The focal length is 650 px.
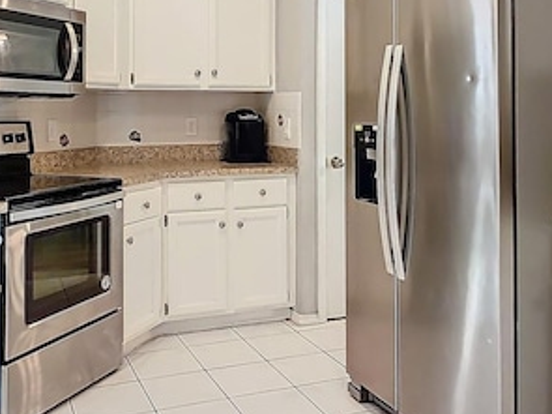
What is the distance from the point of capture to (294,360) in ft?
11.2

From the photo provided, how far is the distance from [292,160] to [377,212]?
1328mm

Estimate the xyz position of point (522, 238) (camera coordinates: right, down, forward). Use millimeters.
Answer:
(780, 91, 2171)

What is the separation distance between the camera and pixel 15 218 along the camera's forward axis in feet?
7.84

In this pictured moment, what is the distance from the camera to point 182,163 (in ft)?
13.3

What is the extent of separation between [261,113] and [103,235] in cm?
163

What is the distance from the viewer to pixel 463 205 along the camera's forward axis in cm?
225

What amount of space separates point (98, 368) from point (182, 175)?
107 centimetres

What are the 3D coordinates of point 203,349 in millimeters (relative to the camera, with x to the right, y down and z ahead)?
(-393, 735, 3530)

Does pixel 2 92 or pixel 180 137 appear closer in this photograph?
pixel 2 92

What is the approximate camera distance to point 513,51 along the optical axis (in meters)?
2.08

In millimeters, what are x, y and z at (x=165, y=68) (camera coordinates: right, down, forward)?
(-641, -802, 3662)

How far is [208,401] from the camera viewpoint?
2.91 metres

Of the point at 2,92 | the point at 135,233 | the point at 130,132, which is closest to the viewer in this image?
the point at 2,92

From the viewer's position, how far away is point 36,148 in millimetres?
3297

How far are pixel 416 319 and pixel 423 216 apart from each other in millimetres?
392

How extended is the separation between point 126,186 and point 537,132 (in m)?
1.84

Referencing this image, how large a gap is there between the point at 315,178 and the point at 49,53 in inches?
68.0

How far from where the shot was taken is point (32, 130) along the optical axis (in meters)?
3.23

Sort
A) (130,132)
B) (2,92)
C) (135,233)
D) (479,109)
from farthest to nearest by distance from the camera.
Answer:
(130,132), (135,233), (2,92), (479,109)

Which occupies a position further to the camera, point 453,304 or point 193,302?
point 193,302

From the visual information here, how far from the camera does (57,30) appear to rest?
285 cm
